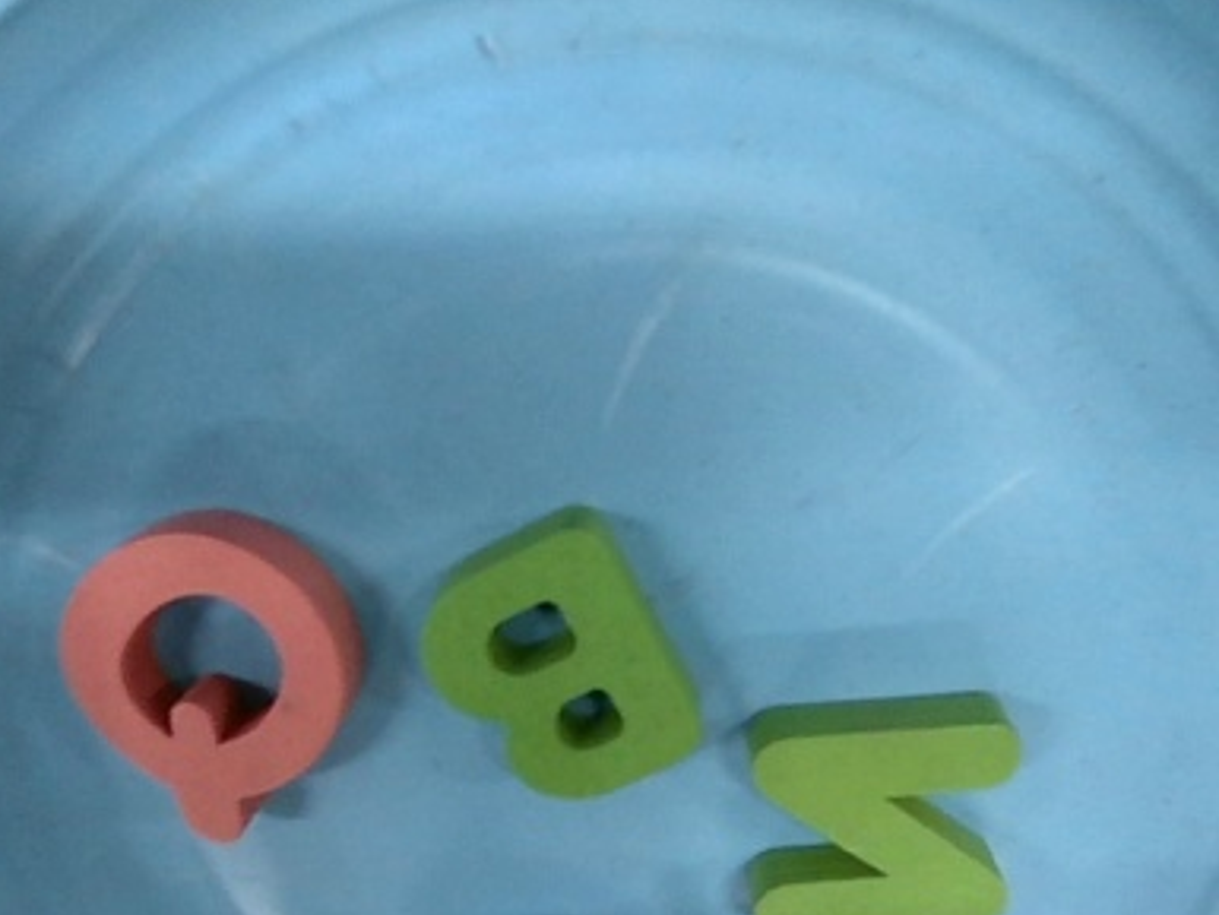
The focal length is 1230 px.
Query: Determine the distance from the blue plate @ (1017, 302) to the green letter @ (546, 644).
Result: About 6.3cm.
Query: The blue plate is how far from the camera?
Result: About 12.9cm.
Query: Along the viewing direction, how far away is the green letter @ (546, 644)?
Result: About 14.1cm.
